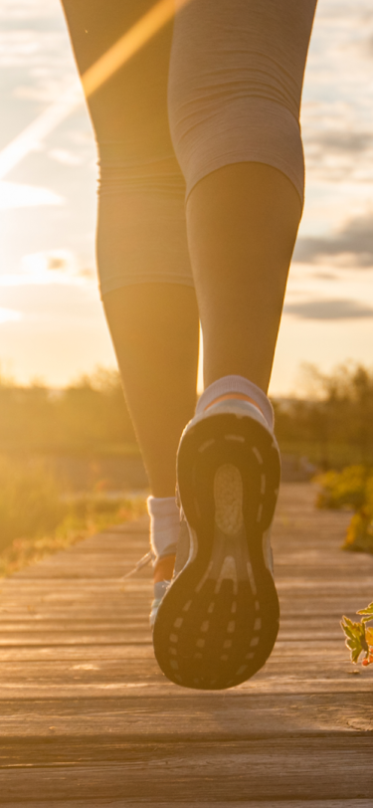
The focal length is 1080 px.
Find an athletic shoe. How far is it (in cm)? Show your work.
Pixel: (223, 551)
Edges: (211, 689), (237, 400)
Apparent size = sqrt((237 - 211)**2 + (689 - 400)**2) = 290 px
Physical size ~ 26.0 cm
Depth = focal length * physical size / apparent size = 1080 * 26.0 / 290 = 96.8 cm
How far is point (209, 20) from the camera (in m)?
1.05
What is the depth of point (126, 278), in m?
1.38
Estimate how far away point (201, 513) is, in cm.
96.7
